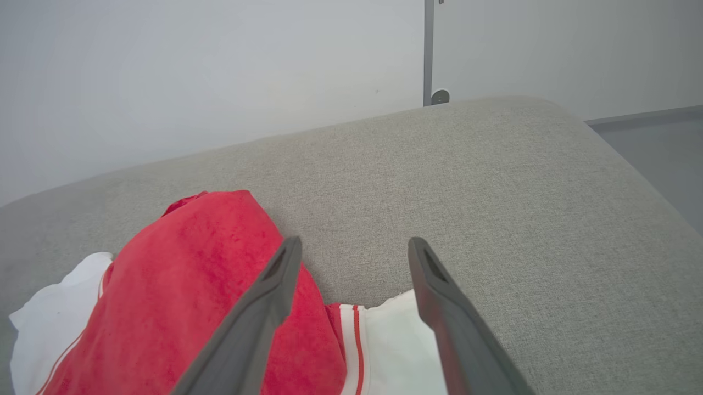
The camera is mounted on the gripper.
### Give me the depth of pixel [484, 252].
~231 millimetres

### Give me the depth of pixel [492, 259].
~226 millimetres

### Give me the depth of pixel [419, 16].
~471 millimetres

### Give me the depth of pixel [85, 106].
~537 millimetres

### Give me the depth of pixel [452, 221].
~255 millimetres

### Give me the depth of pixel [458, 159].
~310 millimetres

### Tell me the distance from the viewpoint to pixel [82, 157].
~627 millimetres

